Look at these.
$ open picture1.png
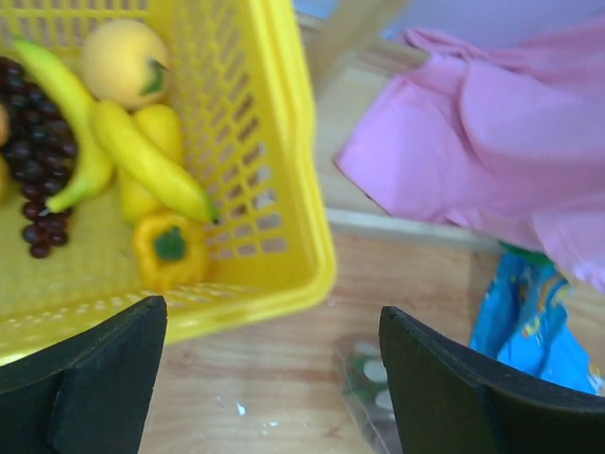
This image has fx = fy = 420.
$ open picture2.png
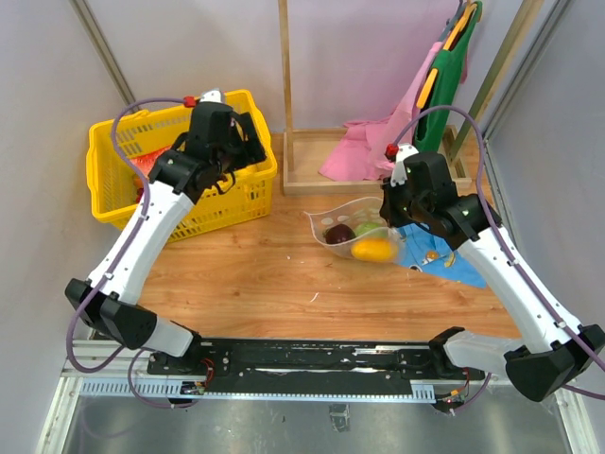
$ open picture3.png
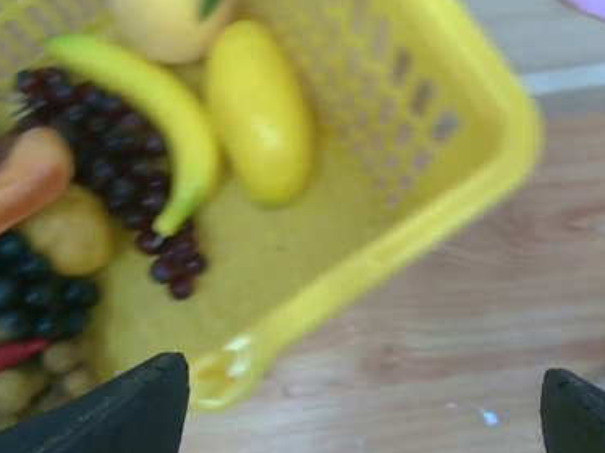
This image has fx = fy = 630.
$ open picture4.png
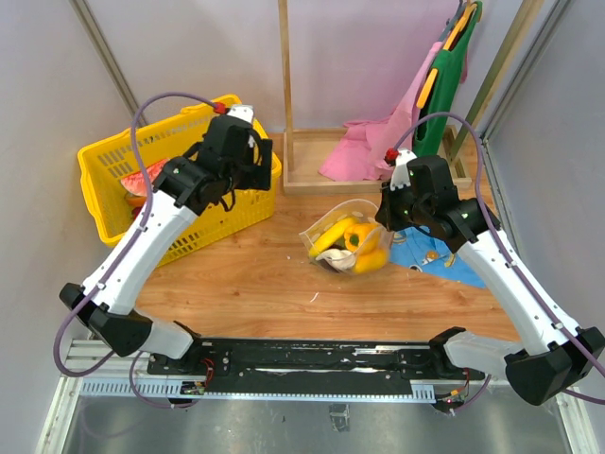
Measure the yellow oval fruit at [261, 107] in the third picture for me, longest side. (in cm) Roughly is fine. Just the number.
12
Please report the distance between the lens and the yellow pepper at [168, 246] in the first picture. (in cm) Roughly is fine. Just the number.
36
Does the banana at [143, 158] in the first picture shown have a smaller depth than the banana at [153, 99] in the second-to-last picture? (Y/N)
Y
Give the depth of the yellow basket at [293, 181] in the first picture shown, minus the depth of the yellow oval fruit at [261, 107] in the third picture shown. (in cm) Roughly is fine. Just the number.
-16
